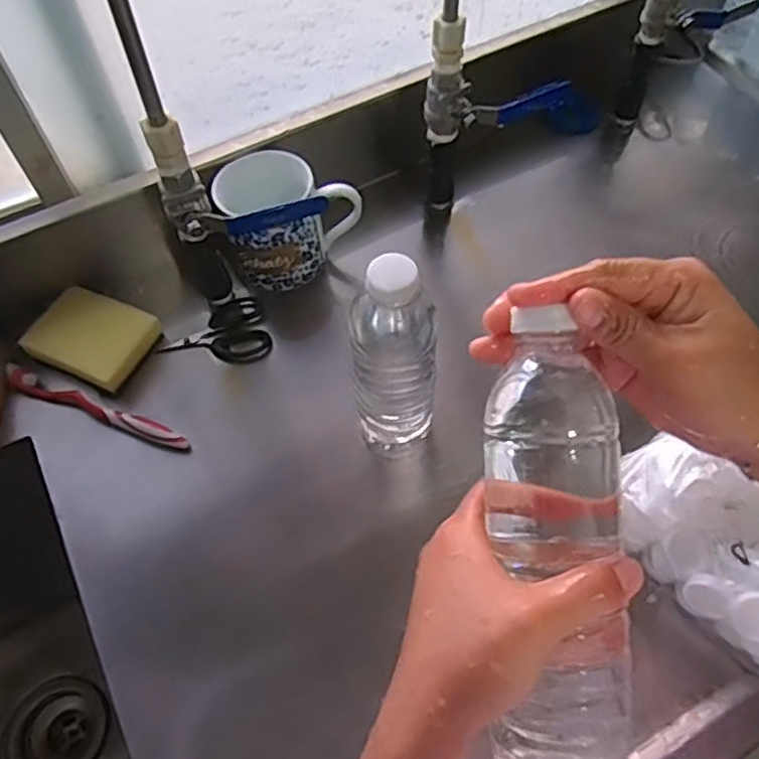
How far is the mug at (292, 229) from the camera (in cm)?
62.8
